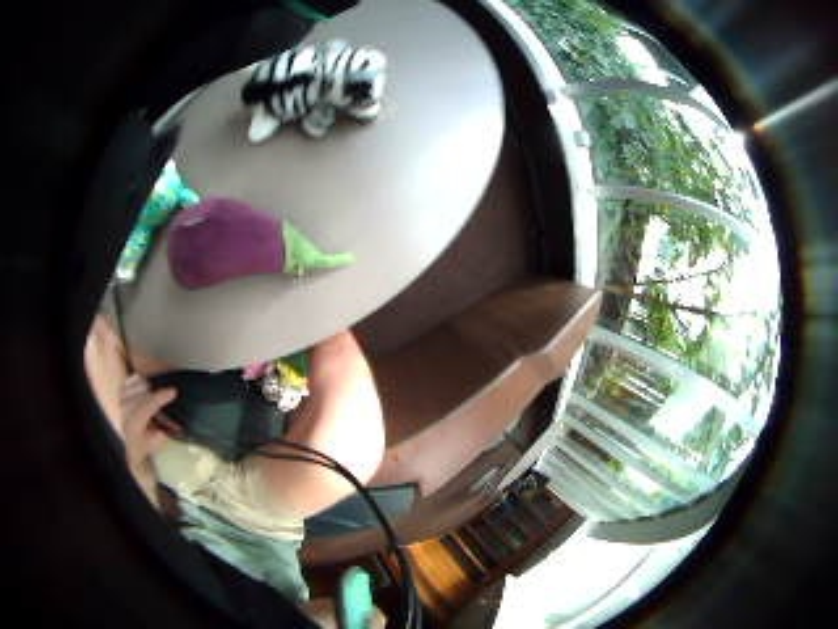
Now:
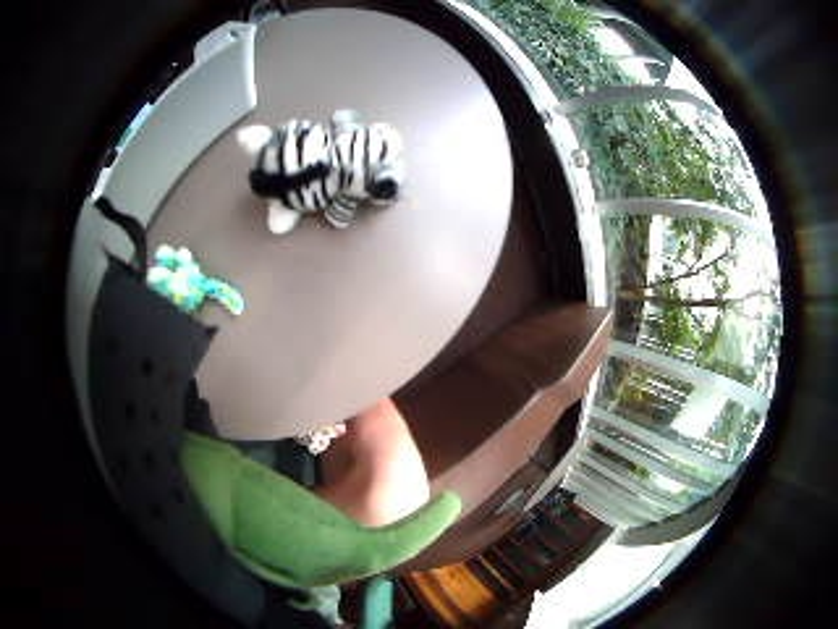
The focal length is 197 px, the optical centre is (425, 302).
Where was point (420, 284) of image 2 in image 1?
[393, 204]
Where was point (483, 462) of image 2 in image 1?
[456, 429]
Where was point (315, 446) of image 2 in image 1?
[285, 404]
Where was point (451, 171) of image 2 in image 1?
[438, 105]
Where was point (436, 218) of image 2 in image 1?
[416, 143]
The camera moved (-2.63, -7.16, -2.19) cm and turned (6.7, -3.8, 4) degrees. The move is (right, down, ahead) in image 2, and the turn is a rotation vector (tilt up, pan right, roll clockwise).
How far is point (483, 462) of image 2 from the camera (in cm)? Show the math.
Same point in image 1: (456, 429)
Lens distortion: too large to triangulate
Depth ≈ 54.1 cm
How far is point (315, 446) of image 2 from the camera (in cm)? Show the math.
Same point in image 1: (285, 404)
Lens distortion: too large to triangulate
Depth ≈ 51.5 cm
